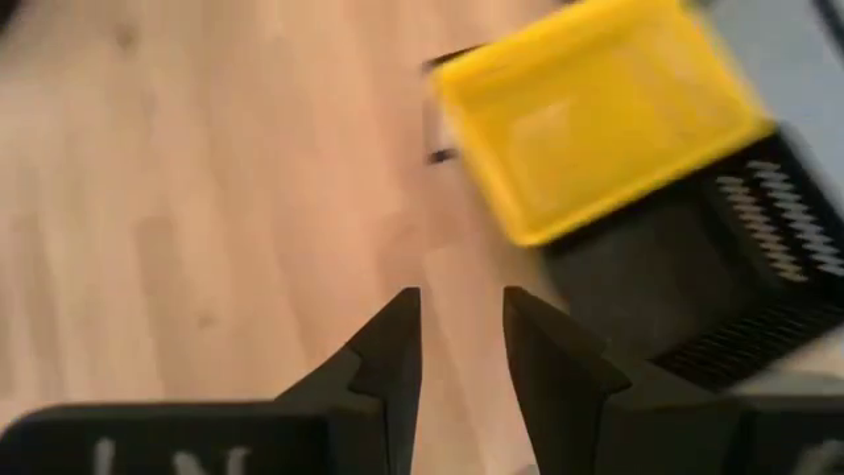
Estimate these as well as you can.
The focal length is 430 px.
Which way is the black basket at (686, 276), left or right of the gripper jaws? Right
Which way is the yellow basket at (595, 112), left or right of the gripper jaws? Right
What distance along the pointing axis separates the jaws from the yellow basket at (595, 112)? Around 210 mm
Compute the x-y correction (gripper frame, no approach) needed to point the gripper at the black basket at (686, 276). Right: 167 mm / down: 68 mm
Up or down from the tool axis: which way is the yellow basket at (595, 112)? Up
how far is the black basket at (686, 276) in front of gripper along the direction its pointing Around 160 mm
